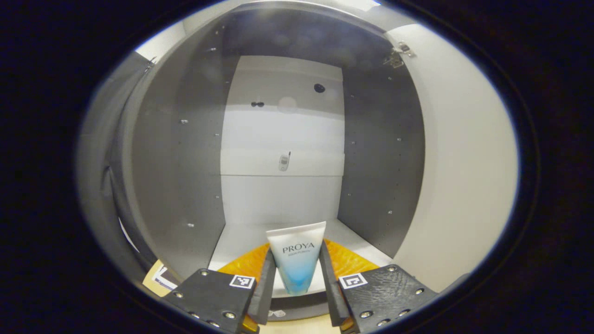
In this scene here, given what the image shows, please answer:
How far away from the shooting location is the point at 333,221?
17.76 inches

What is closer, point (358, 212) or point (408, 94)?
point (408, 94)

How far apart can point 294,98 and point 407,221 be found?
1.425 ft

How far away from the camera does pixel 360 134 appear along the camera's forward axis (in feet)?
1.174

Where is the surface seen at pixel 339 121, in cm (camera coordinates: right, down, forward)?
(13.2, -16.7, 42.1)

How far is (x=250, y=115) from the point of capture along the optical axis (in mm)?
352

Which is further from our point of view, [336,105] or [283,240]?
[336,105]

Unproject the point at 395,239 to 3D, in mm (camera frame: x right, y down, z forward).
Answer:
(198, 160, 216)

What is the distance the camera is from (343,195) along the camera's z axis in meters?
0.448

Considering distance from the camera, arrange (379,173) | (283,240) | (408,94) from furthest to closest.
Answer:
(379,173)
(408,94)
(283,240)

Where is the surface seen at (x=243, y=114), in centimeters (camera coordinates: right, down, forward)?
(-13.7, -16.1, 34.7)

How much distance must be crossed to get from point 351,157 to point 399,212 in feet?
0.755

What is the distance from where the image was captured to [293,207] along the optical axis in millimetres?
411

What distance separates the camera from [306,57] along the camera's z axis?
14.27 inches

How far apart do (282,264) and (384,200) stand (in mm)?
257

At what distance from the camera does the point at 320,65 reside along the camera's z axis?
15.27 inches

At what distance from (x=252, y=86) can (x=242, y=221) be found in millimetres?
432

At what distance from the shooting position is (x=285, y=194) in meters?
0.400

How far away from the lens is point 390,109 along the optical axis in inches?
9.36

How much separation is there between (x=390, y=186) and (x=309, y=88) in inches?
14.81

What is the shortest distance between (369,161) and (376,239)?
0.702 ft

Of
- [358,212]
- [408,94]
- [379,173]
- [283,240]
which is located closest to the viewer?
[283,240]

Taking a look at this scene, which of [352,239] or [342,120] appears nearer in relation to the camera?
[352,239]
